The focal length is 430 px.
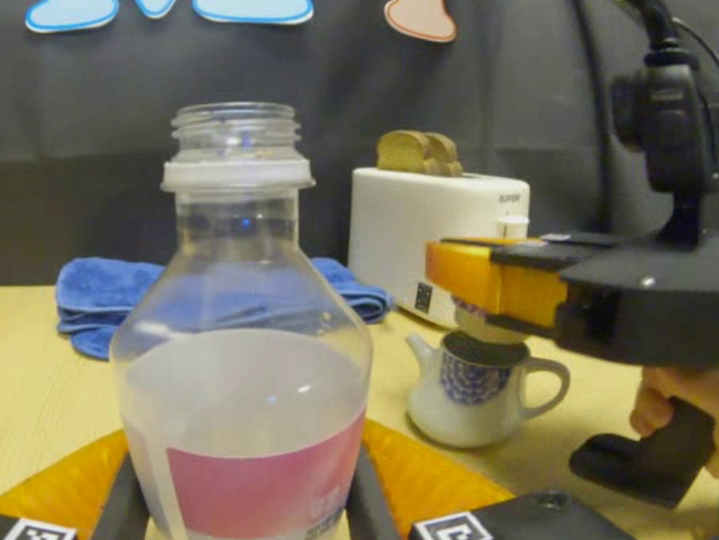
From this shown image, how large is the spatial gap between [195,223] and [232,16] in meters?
0.516

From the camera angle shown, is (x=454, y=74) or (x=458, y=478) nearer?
(x=458, y=478)

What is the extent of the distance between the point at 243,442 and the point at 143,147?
0.491 m

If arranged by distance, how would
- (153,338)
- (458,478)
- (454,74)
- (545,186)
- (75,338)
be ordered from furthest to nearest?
(545,186), (454,74), (75,338), (458,478), (153,338)

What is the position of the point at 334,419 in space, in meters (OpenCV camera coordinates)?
(-0.004, 0.037, 0.088)

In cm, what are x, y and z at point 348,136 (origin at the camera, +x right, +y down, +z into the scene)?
(-0.8, -21.0, 56.8)

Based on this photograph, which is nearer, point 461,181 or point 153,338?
point 153,338

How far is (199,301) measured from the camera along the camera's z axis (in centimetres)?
8.2

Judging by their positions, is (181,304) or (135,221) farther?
(135,221)

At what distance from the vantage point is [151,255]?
49.9cm

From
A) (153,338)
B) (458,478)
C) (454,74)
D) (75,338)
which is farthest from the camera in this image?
(454,74)

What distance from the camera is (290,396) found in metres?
0.081

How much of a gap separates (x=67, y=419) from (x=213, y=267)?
0.258m

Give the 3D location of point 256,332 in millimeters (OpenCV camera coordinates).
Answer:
(-20, 14, 82)

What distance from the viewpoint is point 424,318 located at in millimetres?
482

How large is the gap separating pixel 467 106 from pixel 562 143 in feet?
0.839

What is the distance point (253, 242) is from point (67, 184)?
486mm

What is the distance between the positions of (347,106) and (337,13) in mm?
158

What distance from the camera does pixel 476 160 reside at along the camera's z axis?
2.154ft

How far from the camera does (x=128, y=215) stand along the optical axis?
1.539ft

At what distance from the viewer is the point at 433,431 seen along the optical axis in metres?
0.268

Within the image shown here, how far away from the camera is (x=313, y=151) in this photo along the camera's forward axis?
55.1 cm

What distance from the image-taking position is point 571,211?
0.794 m
